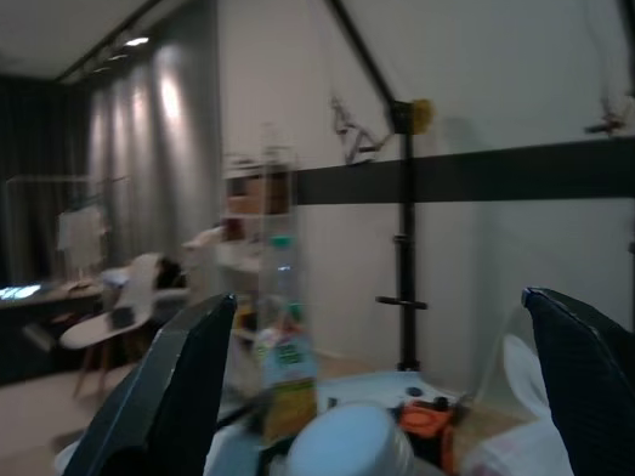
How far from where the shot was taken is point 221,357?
0.322 ft

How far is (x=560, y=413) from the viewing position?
92 millimetres

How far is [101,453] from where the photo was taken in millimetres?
66

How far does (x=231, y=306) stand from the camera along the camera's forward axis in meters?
0.104

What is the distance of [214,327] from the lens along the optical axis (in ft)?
0.307

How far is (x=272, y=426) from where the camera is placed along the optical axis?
1.701 feet
